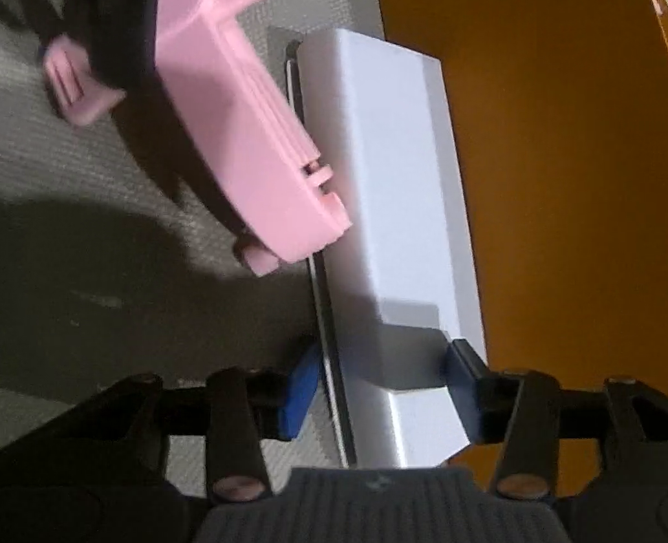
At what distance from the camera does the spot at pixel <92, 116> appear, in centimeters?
12.0 centimeters.

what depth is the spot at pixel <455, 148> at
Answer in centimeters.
18.6 centimeters.

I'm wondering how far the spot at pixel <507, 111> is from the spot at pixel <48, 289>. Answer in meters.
0.167 meters.

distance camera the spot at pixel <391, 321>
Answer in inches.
6.1 inches.

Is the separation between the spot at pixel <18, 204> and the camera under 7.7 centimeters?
No.

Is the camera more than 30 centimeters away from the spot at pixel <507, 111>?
No.

